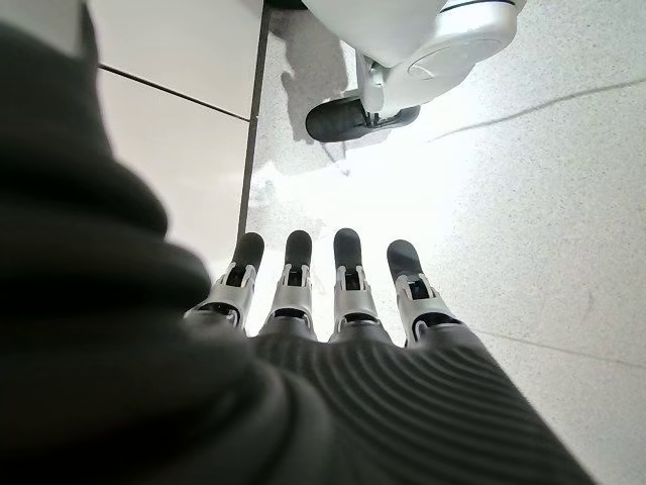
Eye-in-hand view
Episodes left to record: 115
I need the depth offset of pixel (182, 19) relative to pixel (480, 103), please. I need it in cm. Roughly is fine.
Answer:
-20 cm
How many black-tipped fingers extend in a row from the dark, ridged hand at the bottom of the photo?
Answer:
There are four black-tipped fingers in the row.
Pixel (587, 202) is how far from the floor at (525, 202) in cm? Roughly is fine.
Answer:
9 cm
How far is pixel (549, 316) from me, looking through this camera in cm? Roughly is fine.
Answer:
53 cm
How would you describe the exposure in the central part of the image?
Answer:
Very bright and overexposed
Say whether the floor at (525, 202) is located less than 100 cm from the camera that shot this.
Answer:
Yes
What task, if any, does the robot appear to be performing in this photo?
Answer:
No clear task; hand held open
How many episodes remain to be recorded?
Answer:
There are 115 episodes left to record.
